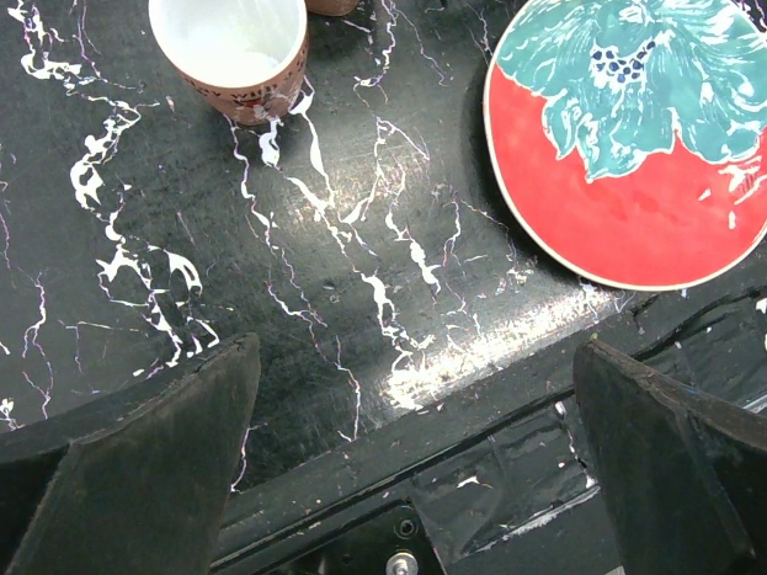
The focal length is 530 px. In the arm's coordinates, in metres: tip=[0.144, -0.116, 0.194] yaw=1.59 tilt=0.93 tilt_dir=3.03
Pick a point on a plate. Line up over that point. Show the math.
Plate: pixel (640, 118)
Where the gripper would land: (368, 325)
Offset right in the image ≈ 0.181 m
Offset up in the image ≈ 0.138 m
Image right, in the arm's axes = (cos(yaw), sin(yaw)) = (cos(1.59), sin(1.59)) = (-0.019, 1.000)
Image up, in the arm's axes = (-sin(yaw), cos(yaw)) = (-1.000, -0.019)
Move = offset right × image right + offset up × image up = 0.181 × (-0.019, 1.000) + 0.138 × (-1.000, -0.019) = (-0.141, 0.178) m
Target = tip + move = (0.144, -0.116) + (-0.141, 0.178) = (0.003, 0.062) m
Distance to move = √((-0.141)² + 0.178²) = 0.227 m
Lined up already (within 0.02 m)? 0.227 ≥ 0.02, so no
